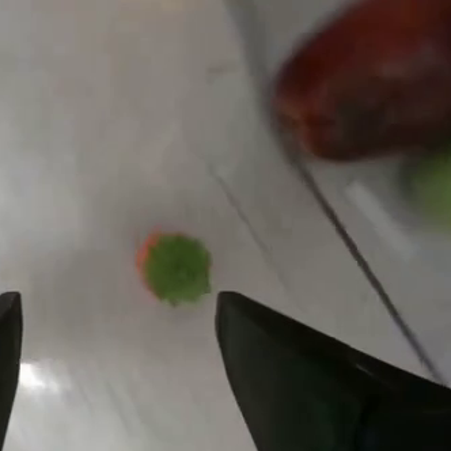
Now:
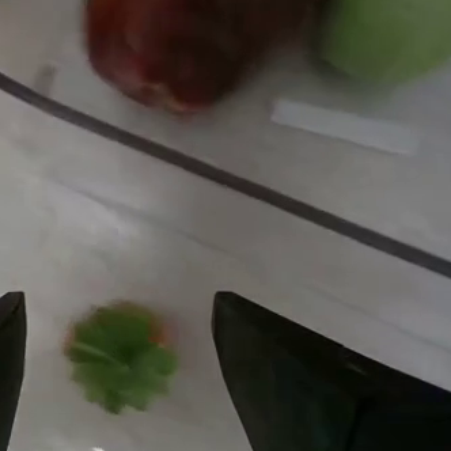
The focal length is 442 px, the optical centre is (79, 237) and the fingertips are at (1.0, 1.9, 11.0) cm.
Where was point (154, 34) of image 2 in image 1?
[337, 97]
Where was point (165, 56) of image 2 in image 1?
[331, 115]
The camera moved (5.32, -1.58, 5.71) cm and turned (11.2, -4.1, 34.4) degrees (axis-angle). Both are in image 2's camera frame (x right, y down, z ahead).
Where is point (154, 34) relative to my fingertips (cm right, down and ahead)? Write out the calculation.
Same point in image 1: (337, 97)
Lens distortion: small
With the camera's turn undone = (337, 97) rotated by (-11.2, 4.1, -34.4) degrees = (262, 56)
Shift in x = 262 - 154 = 108 px
Pixels from centre = 262 - 79 = 183 px
Depth = (focal length * move right - pixels from centre * move ahead) / shift = (442 * 5.32 - 183 * 5.71) / 108 = (2351.44 - 1044.93) / 108 = 1306.51 / 108 = 12.1 cm
Right of the camera = (x - centre x) * depth / focal length = (154 - 79) * 12.1 / 442 = 2.1 cm
Down from the camera = (y - centre y) * depth / focal length = (34 - 237) * 12.1 / 442 = -5.6 cm
From the fingertips = (right, down, depth) - fingertips = (2.1, -5.6, 12.1) - (1.0, 1.9, 11.0) = (1.1, -7.5, 1.1) cm
Between the fingers? no
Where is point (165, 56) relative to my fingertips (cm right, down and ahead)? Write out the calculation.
Same point in image 1: (331, 115)
Lens distortion: small
With the camera's turn undone = (331, 115) rotated by (-11.2, 4.1, -34.4) degrees = (268, 72)
Shift in x = 268 - 165 = 103 px
Pixels from centre = 268 - 79 = 189 px
Depth = (focal length * move right - pixels from centre * move ahead) / shift = (442 * 5.32 - 189 * 5.71) / 103 = (2351.44 - 1079.19) / 103 = 1272.25 / 103 = 12.4 cm
Right of the camera = (x - centre x) * depth / focal length = (165 - 79) * 12.4 / 442 = 2.4 cm
Down from the camera = (y - centre y) * depth / focal length = (56 - 237) * 12.4 / 442 = -5.1 cm
From the fingertips = (right, down, depth) - fingertips = (2.4, -5.1, 12.4) - (1.0, 1.9, 11.0) = (1.4, -7.0, 1.4) cm
Between the fingers? no
